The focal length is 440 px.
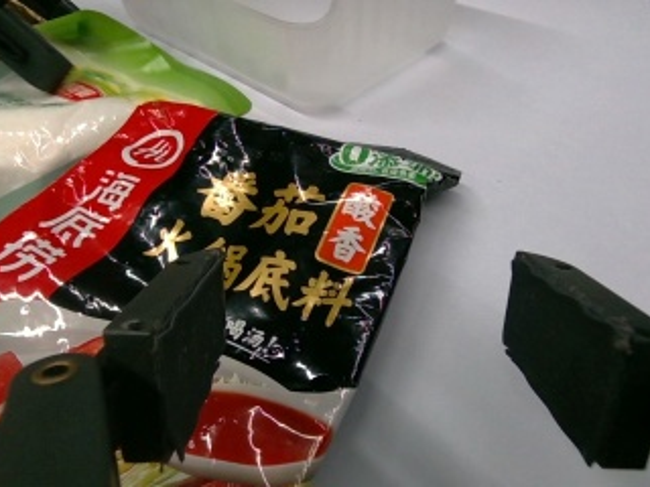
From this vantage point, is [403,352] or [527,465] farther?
[403,352]

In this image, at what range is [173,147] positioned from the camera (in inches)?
7.25

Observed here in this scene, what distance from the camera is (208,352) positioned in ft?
0.273

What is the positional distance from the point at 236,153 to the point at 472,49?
0.633 feet

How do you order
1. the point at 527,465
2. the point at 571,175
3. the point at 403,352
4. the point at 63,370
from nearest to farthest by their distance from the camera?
1. the point at 63,370
2. the point at 527,465
3. the point at 403,352
4. the point at 571,175

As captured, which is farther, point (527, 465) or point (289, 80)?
point (289, 80)

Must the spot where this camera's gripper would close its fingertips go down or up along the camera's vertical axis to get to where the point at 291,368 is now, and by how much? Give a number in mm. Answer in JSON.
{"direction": "down", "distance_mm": 28}

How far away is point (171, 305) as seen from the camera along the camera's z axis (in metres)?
0.070

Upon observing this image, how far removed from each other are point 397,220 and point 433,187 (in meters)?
0.026

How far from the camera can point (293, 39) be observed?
207 mm

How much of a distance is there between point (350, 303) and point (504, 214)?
0.303 feet

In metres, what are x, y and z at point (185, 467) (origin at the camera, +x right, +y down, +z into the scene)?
(-0.033, 0.053, 0.104)

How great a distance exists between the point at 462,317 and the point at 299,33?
145mm

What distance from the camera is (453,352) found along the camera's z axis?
0.149m

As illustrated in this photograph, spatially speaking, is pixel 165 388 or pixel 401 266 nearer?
pixel 165 388

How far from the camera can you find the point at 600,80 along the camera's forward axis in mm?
253

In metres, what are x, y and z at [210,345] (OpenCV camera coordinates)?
(-0.022, 0.020, 0.085)

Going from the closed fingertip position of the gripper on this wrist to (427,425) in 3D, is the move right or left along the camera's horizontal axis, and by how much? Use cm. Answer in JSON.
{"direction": "right", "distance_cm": 2.3}

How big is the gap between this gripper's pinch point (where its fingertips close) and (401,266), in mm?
36

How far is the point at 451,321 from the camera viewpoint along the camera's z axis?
157mm

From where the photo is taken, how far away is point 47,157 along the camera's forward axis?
0.630 feet

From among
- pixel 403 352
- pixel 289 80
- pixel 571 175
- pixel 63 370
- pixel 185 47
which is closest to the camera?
pixel 63 370

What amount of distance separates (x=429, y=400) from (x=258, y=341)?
5.7cm

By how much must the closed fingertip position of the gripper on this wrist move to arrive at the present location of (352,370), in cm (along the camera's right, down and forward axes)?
(-0.1, 2.9, 1.0)

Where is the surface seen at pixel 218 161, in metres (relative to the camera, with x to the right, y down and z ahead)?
(-0.042, -0.033, 0.175)

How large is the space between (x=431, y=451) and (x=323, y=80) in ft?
0.589

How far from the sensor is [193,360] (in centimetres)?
7.6
